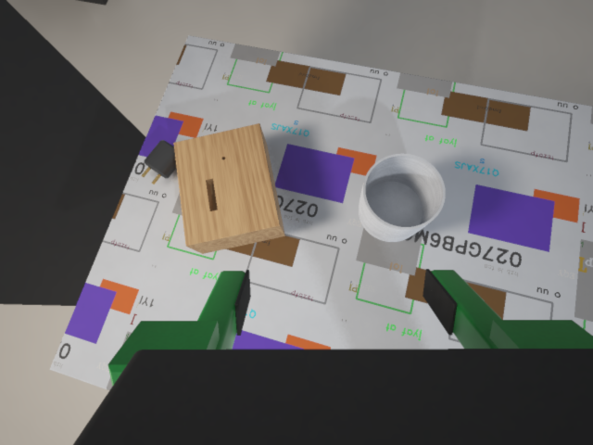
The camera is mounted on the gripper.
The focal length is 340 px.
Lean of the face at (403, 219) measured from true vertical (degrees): 90
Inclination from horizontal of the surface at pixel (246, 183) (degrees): 0
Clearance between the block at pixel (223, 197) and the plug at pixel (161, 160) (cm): 0.5
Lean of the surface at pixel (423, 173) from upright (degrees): 1
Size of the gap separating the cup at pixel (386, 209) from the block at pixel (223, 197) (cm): 9.6
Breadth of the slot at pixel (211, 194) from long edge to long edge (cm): 0.9
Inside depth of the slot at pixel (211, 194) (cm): 1.7
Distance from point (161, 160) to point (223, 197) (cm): 11.9
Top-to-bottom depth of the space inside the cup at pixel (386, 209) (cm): 7.0
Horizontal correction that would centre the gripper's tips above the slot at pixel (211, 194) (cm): 18.3
